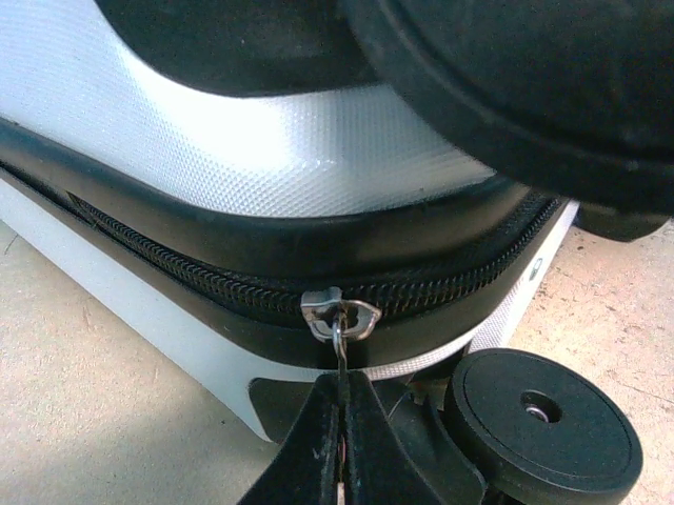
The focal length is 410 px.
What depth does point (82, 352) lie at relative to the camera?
208mm

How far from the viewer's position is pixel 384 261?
8.0 centimetres

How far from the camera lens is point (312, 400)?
7.7 cm

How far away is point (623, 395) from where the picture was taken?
0.600ft

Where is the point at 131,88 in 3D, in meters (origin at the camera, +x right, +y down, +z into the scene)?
(-0.039, -0.031, 0.077)

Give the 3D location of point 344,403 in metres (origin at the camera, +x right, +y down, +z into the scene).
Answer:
(0.001, 0.028, 0.077)

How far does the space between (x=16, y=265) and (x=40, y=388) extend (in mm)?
124

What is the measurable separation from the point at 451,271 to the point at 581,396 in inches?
3.51

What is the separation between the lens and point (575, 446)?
0.121 m

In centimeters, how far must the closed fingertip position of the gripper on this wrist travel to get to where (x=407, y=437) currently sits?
4.7

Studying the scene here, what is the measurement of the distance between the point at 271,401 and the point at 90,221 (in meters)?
0.080

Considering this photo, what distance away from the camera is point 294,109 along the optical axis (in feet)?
0.214

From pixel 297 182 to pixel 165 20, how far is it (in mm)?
32

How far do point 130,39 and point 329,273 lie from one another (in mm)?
54

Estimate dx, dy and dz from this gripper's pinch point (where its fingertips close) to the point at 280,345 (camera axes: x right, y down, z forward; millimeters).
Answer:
(-14, -11, 2)

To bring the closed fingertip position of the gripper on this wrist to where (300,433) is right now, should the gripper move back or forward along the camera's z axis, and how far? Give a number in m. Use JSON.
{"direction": "back", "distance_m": 0.030}

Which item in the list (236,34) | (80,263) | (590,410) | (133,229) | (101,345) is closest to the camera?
(236,34)

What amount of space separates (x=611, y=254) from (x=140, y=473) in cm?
29.7

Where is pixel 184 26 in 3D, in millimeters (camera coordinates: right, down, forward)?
(-24, -35, 63)

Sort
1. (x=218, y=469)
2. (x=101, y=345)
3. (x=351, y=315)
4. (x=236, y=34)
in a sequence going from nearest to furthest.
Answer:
(x=236, y=34)
(x=351, y=315)
(x=218, y=469)
(x=101, y=345)

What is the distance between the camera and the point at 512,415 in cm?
12.9

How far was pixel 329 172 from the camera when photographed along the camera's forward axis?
2.73 inches

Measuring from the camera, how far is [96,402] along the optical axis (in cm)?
18.4

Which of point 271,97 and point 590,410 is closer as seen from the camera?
point 271,97

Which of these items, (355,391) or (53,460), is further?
(53,460)

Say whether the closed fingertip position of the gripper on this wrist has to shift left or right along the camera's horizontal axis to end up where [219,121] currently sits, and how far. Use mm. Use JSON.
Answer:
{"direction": "left", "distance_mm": 21}

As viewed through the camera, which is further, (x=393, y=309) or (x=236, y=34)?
(x=393, y=309)
